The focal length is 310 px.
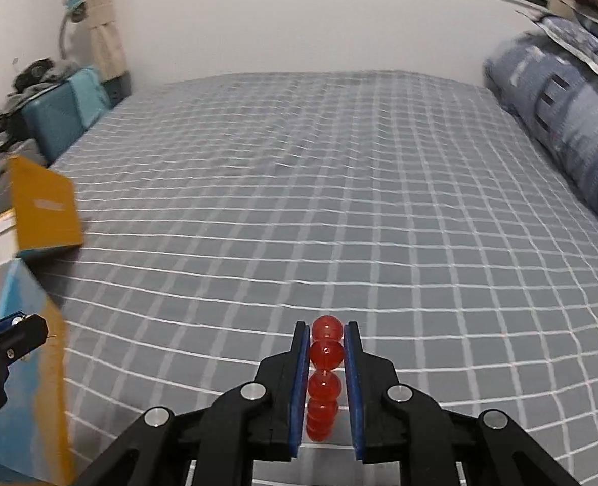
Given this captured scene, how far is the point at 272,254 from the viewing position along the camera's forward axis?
0.405 m

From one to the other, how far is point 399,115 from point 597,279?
0.631 meters

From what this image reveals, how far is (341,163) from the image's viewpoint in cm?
59.7

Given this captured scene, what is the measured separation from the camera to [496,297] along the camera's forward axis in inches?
12.32

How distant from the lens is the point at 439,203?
1.571ft

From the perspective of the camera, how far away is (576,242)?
369 mm

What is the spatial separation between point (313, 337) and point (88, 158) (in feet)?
3.174

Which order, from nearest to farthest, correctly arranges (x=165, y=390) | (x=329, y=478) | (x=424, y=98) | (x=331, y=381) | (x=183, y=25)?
(x=331, y=381)
(x=329, y=478)
(x=165, y=390)
(x=424, y=98)
(x=183, y=25)

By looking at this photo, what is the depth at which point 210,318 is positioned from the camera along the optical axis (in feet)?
1.074

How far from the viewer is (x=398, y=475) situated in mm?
189

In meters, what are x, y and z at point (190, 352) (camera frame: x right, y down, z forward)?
(-0.113, 0.110, 0.293)

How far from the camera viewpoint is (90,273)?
1.285 feet

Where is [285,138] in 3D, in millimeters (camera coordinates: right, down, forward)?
(-34, -245, 704)

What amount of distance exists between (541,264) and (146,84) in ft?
4.784

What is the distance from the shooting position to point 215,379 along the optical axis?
0.268 metres

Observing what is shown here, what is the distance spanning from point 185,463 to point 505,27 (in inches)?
50.28

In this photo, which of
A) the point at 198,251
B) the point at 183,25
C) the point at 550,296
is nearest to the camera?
the point at 550,296

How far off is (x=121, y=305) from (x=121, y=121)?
870 millimetres

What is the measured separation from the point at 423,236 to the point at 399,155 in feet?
0.882

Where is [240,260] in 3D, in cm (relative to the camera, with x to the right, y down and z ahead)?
(-7.6, 2.3, 39.9)

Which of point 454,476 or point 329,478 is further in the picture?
point 329,478

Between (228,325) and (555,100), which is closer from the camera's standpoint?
(228,325)

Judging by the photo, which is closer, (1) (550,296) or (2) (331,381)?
(2) (331,381)
